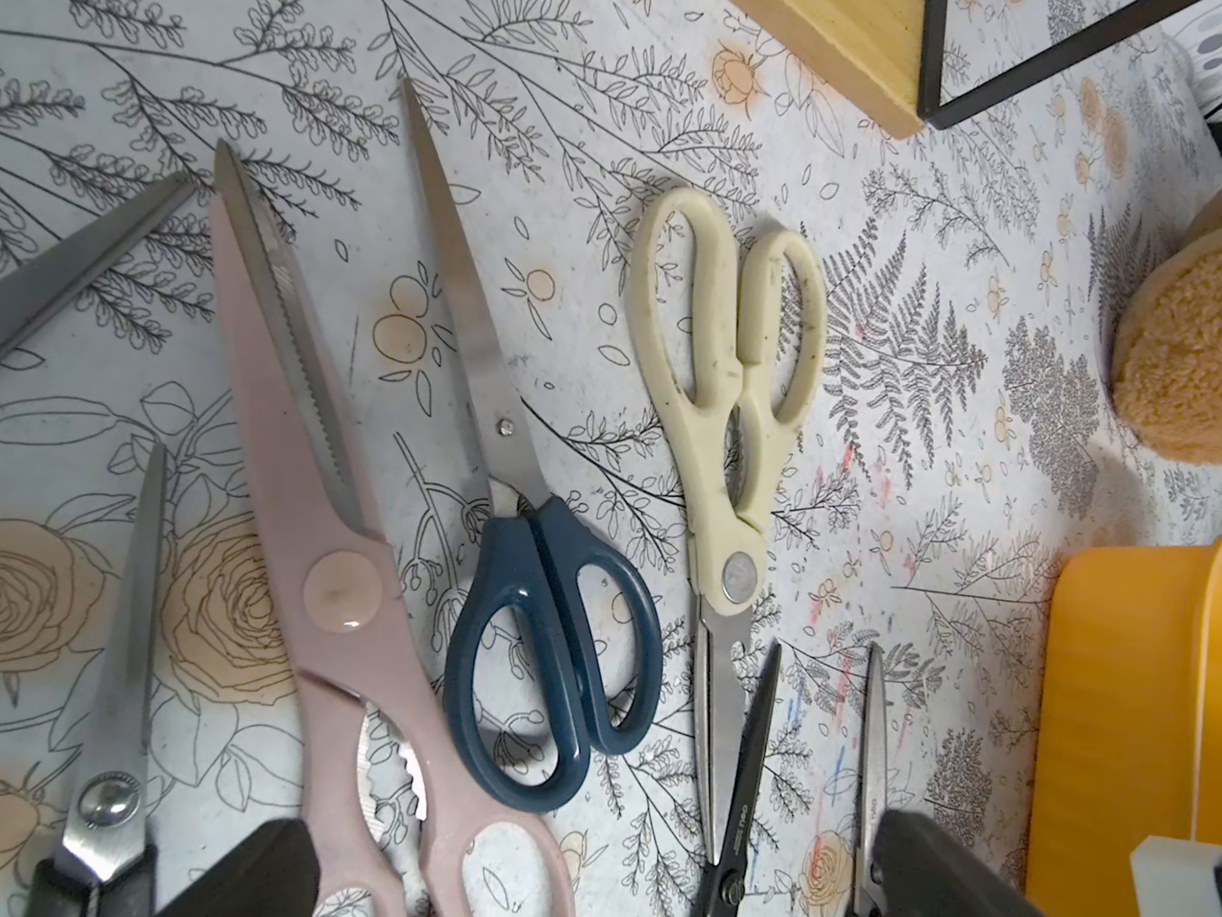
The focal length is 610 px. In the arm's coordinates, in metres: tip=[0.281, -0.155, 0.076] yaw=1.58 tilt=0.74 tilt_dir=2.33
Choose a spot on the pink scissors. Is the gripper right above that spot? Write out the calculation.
Pink scissors: pixel (335, 590)
Going straight down, the gripper lands at: (456, 736)
Gap right in the picture ~ -0.024 m
Gap up in the picture ~ 0.032 m
Picture right, in the arm's axes = (cos(yaw), sin(yaw)) = (cos(1.58), sin(1.58)) = (-0.009, 1.000)
Picture up, in the arm's axes = (-sin(yaw), cos(yaw)) = (-1.000, -0.009)
Move = gap right * picture right + gap up * picture up = -0.024 * (-0.009, 1.000) + 0.032 * (-1.000, -0.009) = (-0.032, -0.024) m
New position = tip + move = (0.281, -0.155) + (-0.032, -0.024) = (0.249, -0.179) m
Length of the move = sqrt((-0.032)**2 + (-0.024)**2) = 0.040 m
Lined up (within 0.02 m)? 0.040 >= 0.02, so no
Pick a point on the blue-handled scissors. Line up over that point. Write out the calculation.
Blue-handled scissors: pixel (551, 666)
Going straight down, the gripper lands at: (456, 736)
Gap right in the picture ~ 0.026 m
Gap up in the picture ~ 0.011 m
Picture right, in the arm's axes = (cos(yaw), sin(yaw)) = (cos(1.58), sin(1.58)) = (-0.009, 1.000)
Picture up, in the arm's axes = (-sin(yaw), cos(yaw)) = (-1.000, -0.009)
Move = gap right * picture right + gap up * picture up = 0.026 * (-0.009, 1.000) + 0.011 * (-1.000, -0.009) = (-0.011, 0.026) m
New position = tip + move = (0.281, -0.155) + (-0.011, 0.026) = (0.270, -0.129) m
Length of the move = sqrt((-0.011)**2 + 0.026**2) = 0.028 m
Lined up before moving (within 0.02 m)? 0.028 >= 0.02, so no
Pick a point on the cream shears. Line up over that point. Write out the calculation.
Cream shears: pixel (727, 400)
Going straight down, the gripper lands at: (456, 736)
Gap right in the picture ~ 0.091 m
Gap up in the picture ~ 0.078 m
Picture right, in the arm's axes = (cos(yaw), sin(yaw)) = (cos(1.58), sin(1.58)) = (-0.009, 1.000)
Picture up, in the arm's axes = (-sin(yaw), cos(yaw)) = (-1.000, -0.009)
Move = gap right * picture right + gap up * picture up = 0.091 * (-0.009, 1.000) + 0.078 * (-1.000, -0.009) = (-0.079, 0.090) m
New position = tip + move = (0.281, -0.155) + (-0.079, 0.090) = (0.202, -0.065) m
Length of the move = sqrt((-0.079)**2 + 0.090**2) = 0.120 m
Lined up before moving (within 0.02 m)? 0.120 >= 0.02, so no
